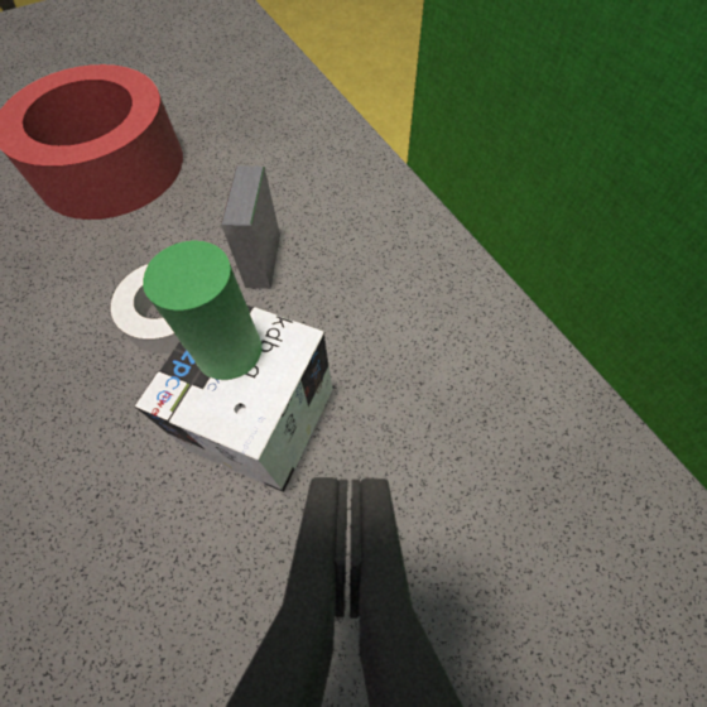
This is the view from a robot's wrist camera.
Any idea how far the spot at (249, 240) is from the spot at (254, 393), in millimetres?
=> 108
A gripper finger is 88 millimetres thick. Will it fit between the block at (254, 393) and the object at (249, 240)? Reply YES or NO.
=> NO
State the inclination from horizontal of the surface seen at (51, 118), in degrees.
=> 90
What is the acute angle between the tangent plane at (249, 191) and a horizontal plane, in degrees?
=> 0
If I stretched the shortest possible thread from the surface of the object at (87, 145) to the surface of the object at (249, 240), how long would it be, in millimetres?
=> 88
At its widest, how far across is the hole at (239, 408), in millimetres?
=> 5
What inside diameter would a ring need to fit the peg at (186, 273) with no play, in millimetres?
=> 30
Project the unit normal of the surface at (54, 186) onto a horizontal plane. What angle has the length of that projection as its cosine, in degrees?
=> 0
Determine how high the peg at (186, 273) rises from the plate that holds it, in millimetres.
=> 55
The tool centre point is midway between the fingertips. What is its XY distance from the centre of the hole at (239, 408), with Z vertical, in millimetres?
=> 71
